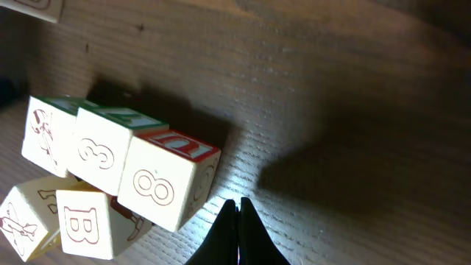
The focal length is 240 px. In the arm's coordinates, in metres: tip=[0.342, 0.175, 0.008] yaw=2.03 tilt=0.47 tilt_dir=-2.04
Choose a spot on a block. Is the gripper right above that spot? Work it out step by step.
Block: at (172, 160)
Spot straight below the gripper: (245, 203)
Gap right in the image ≈ -0.020 m
Gap up in the image ≈ 0.025 m
Image right, in the arm's axes = (cos(yaw), sin(yaw)) = (cos(2.03), sin(2.03)) = (-0.443, 0.896)
Image up, in the arm's axes = (-sin(yaw), cos(yaw)) = (-0.896, -0.443)
Move = gap right × image right + gap up × image up = -0.020 × (-0.443, 0.896) + 0.025 × (-0.896, -0.443) = (-0.014, -0.029) m
Goal = tip + move = (0.342, 0.175) + (-0.014, -0.029) = (0.328, 0.146) m
Distance to move = √((-0.014)² + (-0.029)²) = 0.032 m
Lined up (within 0.02 m)? 0.032 ≥ 0.02, so no
